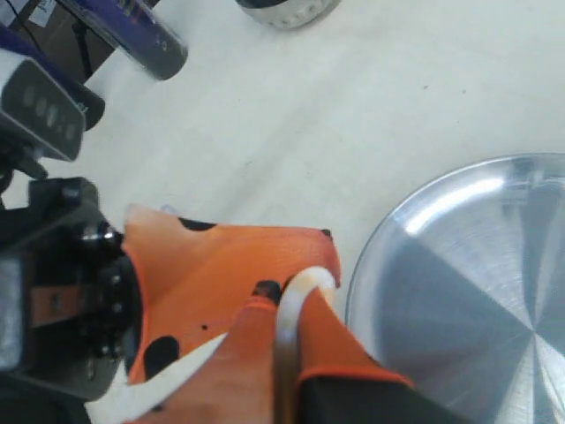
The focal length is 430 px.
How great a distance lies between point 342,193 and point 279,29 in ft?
0.85

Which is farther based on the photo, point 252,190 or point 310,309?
point 252,190

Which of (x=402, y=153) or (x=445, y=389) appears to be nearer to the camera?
(x=445, y=389)

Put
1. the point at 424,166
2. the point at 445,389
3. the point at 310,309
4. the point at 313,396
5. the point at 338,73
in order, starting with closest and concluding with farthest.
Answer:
the point at 313,396
the point at 310,309
the point at 445,389
the point at 424,166
the point at 338,73

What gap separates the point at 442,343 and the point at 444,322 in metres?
0.01

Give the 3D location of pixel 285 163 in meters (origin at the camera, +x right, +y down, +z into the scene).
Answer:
(0.005, -0.033, 0.464)

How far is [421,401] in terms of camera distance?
0.06 meters

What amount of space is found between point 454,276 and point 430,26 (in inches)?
10.31

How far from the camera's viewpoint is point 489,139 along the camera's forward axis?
0.37m

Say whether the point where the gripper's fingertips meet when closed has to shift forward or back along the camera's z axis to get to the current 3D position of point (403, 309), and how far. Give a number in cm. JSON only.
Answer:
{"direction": "forward", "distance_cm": 22.5}

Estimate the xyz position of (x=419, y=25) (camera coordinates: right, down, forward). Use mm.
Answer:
(145, -177, 458)

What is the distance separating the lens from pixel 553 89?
0.37m

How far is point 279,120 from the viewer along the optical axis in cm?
49.4

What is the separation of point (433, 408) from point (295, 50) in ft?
1.68

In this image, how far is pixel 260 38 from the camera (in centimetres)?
56.9

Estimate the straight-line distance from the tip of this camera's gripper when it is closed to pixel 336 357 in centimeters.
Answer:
4.3

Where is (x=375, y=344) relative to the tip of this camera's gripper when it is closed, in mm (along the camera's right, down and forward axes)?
(72, 83, 219)

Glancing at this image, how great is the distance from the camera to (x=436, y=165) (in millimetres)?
385

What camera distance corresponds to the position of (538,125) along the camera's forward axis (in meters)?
0.36

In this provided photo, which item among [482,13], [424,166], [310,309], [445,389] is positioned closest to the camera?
[310,309]

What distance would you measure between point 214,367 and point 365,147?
1.221ft

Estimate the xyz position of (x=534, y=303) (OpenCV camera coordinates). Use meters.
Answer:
(0.178, 0.077, 0.309)

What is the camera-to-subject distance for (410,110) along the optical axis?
0.42 meters

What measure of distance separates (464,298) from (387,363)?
77mm

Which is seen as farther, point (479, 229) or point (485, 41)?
point (485, 41)

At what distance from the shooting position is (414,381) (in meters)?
0.32

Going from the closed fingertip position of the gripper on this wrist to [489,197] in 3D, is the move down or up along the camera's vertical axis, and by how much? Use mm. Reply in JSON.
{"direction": "up", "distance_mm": 31}
